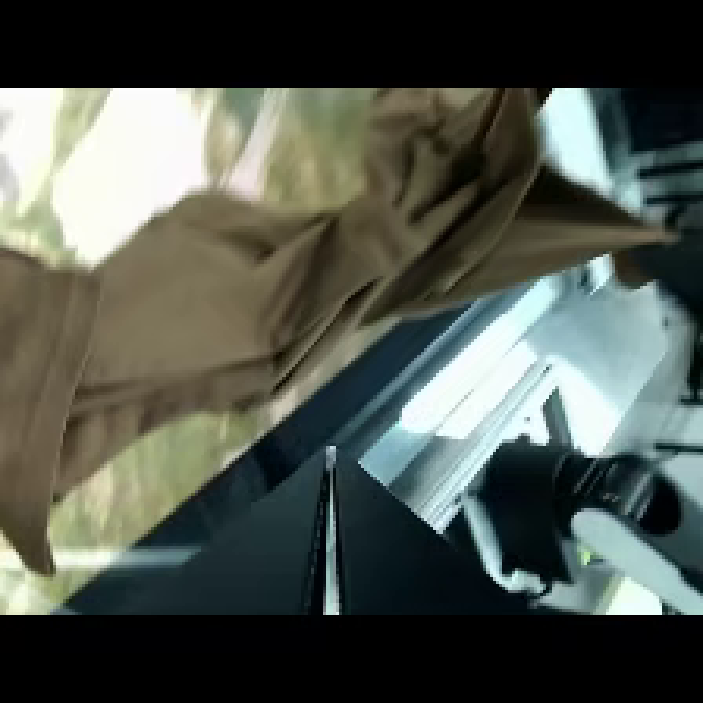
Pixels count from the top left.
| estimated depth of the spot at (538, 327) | 84 centimeters |
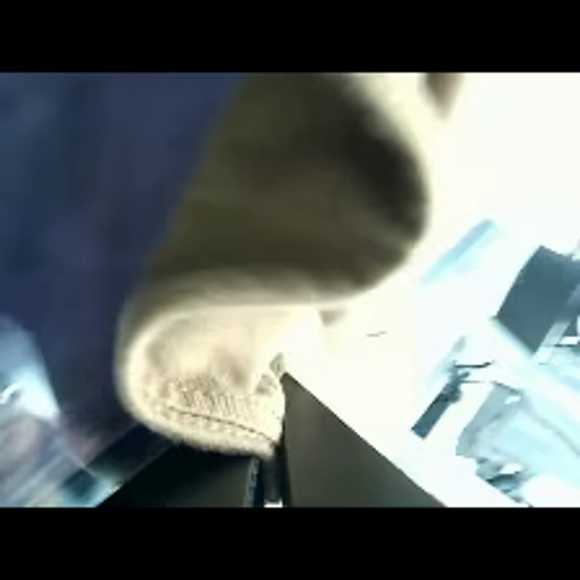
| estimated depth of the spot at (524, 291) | 70 centimeters |
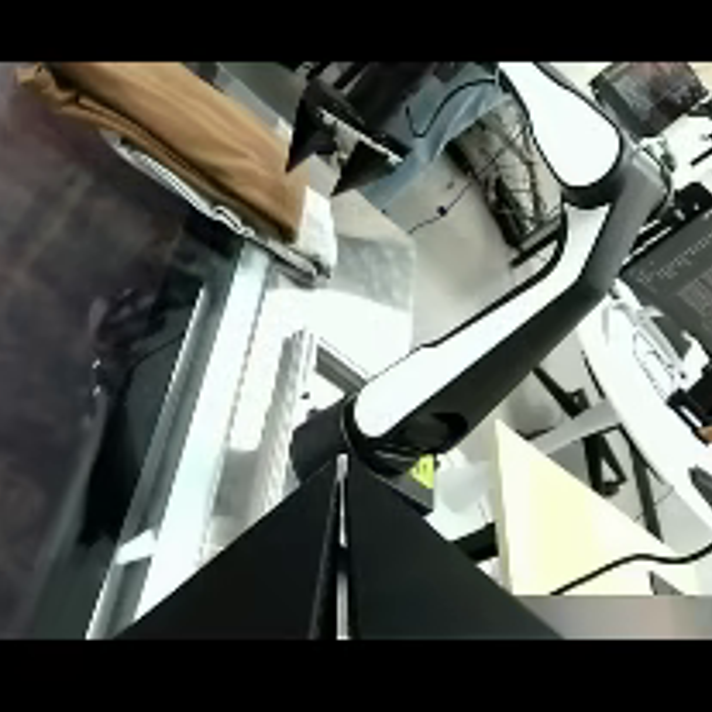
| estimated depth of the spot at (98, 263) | 74 centimeters |
